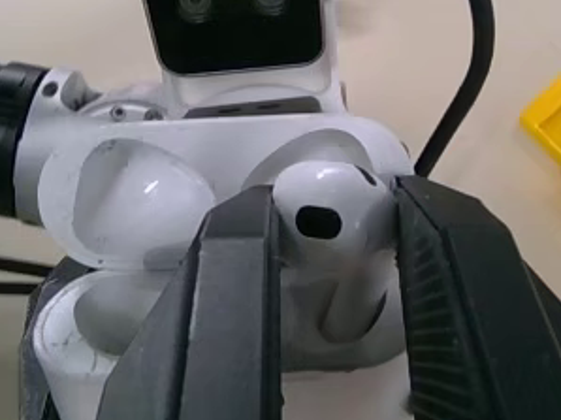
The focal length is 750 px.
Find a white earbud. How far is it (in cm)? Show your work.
Pixel: (336, 208)
Edge pixels: (334, 162), (334, 272)
Span in the image = 272 - 162 = 110 px
Physical span: about 1.4 cm
Depth = focal length * physical span / span in the image = 750 * 1.4 / 110 = 9.5 cm
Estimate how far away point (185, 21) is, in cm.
16.5
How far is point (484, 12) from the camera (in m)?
0.187
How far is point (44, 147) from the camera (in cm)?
23.1
